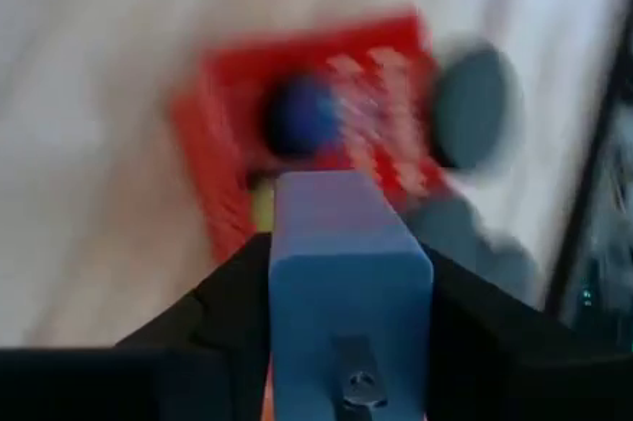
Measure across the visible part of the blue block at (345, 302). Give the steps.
Actual size: about 2.7 cm
Edge pixels: (270, 302), (430, 302)
Size in pixels = 430 - 270 = 160 px
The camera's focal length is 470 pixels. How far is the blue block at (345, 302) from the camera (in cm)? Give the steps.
Depth = focal length * actual size / size in pixels = 470 * 2.7 / 160 = 7.9 cm
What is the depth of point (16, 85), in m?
0.16
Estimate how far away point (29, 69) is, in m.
0.16
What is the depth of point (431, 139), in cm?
15.1
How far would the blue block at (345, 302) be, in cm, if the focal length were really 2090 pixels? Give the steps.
Depth = focal length * actual size / size in pixels = 2090 * 2.7 / 160 = 35.3 cm
